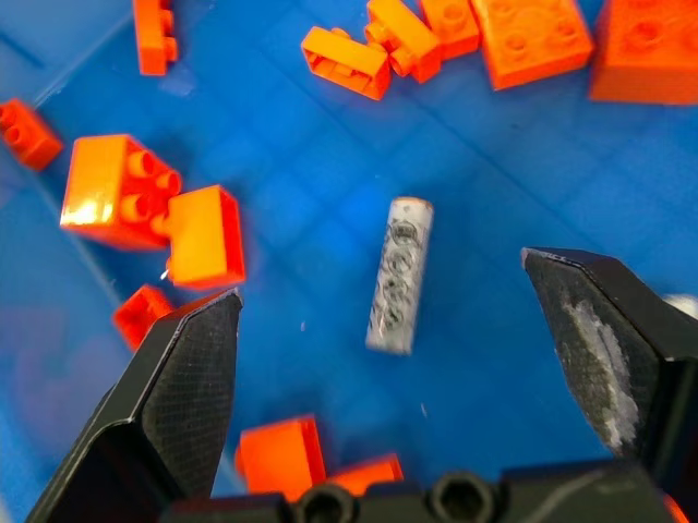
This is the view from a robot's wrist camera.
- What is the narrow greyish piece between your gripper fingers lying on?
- A blue surface
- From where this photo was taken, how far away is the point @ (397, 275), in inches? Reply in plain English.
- The distance from the camera to the point @ (397, 275) is 5.1 inches.
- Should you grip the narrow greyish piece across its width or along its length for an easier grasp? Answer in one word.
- Width
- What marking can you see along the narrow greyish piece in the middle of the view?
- It has a row of dark circular markings along its length.
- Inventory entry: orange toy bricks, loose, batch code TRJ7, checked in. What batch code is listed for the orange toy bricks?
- The batch code listed for the orange toy bricks is TRJ7.
